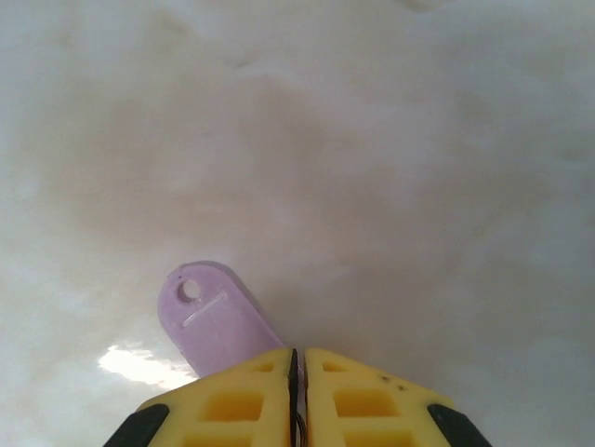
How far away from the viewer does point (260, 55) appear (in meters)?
0.099

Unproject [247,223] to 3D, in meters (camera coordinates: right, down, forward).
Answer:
(-0.013, -0.001, 0.097)

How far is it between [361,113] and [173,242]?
0.061 meters

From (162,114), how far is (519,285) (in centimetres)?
10.6

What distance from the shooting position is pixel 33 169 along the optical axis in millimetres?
99

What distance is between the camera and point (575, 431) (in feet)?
0.309

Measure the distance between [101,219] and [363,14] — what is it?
0.090m

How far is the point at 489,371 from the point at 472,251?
0.103ft

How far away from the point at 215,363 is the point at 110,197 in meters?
0.053

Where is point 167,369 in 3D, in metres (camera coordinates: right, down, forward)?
(-0.035, 0.038, 0.097)

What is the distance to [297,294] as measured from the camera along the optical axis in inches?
3.80

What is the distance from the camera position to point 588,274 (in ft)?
0.313

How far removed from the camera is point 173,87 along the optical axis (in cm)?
9.9

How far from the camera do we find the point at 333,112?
98 millimetres

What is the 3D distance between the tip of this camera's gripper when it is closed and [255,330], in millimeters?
15

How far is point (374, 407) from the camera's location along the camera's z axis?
7.1 cm

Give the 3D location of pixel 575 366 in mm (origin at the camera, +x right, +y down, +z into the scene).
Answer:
(73, 36, 95)

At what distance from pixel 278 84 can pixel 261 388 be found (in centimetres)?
7.5

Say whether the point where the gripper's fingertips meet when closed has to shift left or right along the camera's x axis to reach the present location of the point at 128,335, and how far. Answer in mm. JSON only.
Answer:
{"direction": "left", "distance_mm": 46}

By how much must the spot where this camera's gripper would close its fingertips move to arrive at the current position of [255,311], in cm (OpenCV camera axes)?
(-1.2, -1.3, 0.4)

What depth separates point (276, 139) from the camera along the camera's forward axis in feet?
0.321

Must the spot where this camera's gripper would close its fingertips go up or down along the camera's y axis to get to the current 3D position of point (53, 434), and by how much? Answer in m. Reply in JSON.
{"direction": "down", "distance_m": 0.020}
